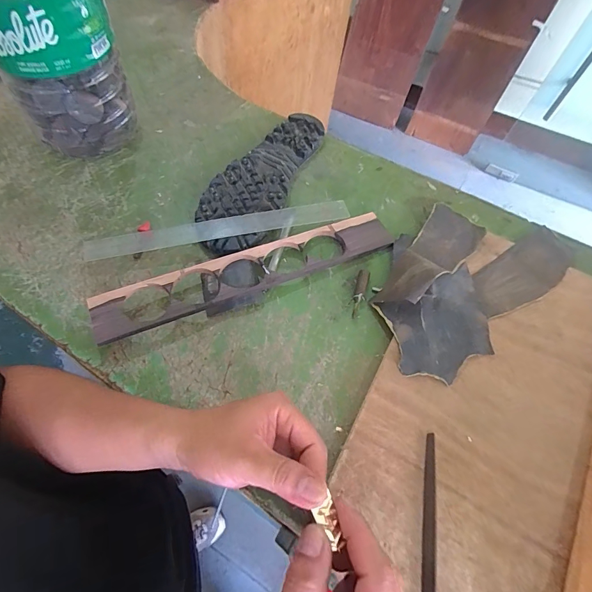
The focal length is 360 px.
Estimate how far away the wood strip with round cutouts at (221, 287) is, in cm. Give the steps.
Opposite edges: (91, 325), (389, 232)
Physical size ~ 34.3 cm
Size in the image = sqrt((389 - 91)**2 + (325 - 232)**2) = 312 px
Distance from the camera = focal length * physical size / size in the image = 360 * 34.3 / 312 = 39.6 cm
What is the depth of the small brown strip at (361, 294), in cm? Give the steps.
Opposite edges: (365, 269), (353, 318)
Physical size ~ 5.5 cm
Size in the image = sqrt((365 - 353)**2 + (318 - 269)**2) = 50 px
Distance from the camera = focal length * physical size / size in the image = 360 * 5.5 / 50 = 39.6 cm
